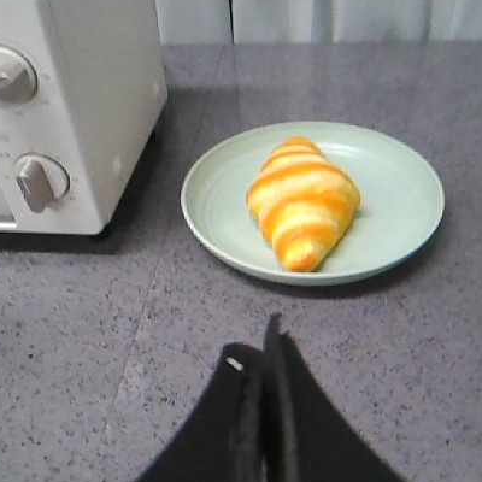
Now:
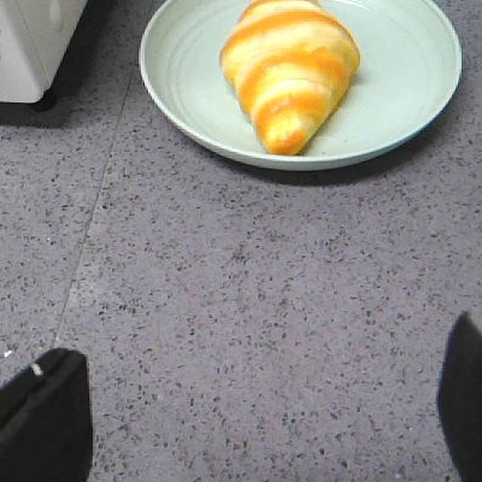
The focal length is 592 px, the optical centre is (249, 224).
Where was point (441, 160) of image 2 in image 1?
[433, 278]
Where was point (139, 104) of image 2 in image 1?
[178, 235]
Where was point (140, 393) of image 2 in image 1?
hidden
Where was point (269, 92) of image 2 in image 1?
[286, 223]
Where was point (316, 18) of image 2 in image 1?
[323, 168]
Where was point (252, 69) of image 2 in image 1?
[272, 206]
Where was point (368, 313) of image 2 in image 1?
[375, 404]
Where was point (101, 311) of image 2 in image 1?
[145, 403]
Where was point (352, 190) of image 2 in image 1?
[358, 302]
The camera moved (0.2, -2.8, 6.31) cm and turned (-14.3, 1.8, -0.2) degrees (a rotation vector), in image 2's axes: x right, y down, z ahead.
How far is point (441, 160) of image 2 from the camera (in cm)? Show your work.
Same point in image 1: (433, 278)
Lens distortion: small
Corrected for the turn = (433, 278) rotated by (14.3, -1.8, 0.2) degrees = (414, 130)
Shift in y = 130 - 160 = -30 px
Pixels from centre = 130 - 224 = -94 px
Depth = (focal length · move down - pixels from centre · move ahead) / shift = (592 · (-2.8) - (-94) · 6.31) / (-30) = (-1657.6 - (-593.14)) / (-30) = -1064.46 / (-30) = 35.5 cm
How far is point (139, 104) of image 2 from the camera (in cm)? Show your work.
Same point in image 1: (178, 235)
Lens distortion: small
Corrected for the turn = (178, 235) rotated by (14.3, -1.8, 0.2) degrees = (157, 84)
Shift in y = 84 - 104 = -20 px
Pixels from centre = 84 - 224 = -140 px
Depth = (focal length · move down - pixels from centre · move ahead) / shift = (592 · (-2.8) - (-140) · 6.31) / (-20) = (-1657.6 - (-883.4)) / (-20) = -774.2 / (-20) = 38.7 cm
